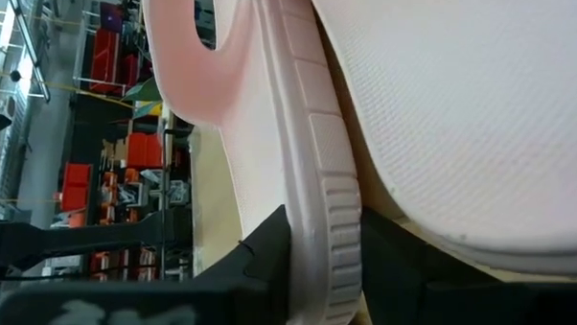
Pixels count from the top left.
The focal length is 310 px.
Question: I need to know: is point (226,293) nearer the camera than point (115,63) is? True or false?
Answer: true

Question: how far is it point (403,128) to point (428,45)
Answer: 2.6 centimetres

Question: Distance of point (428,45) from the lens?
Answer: 9.1 centimetres

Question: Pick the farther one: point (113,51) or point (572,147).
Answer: point (113,51)

